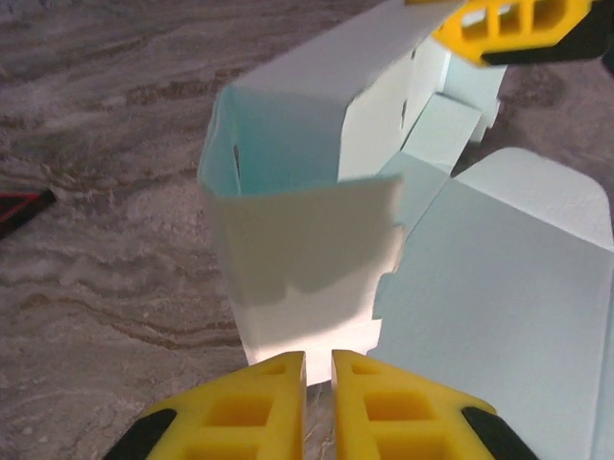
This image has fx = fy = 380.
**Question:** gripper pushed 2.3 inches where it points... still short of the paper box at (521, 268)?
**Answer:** Yep.

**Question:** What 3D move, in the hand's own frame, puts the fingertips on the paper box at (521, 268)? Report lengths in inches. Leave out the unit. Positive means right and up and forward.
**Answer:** [4.3, -1.3, 4.1]

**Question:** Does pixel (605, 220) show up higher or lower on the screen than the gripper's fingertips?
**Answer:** Higher.

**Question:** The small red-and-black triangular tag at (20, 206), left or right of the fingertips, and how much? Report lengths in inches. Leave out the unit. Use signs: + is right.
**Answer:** -5.9

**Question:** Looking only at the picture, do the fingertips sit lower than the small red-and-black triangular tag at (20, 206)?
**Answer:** Yep.

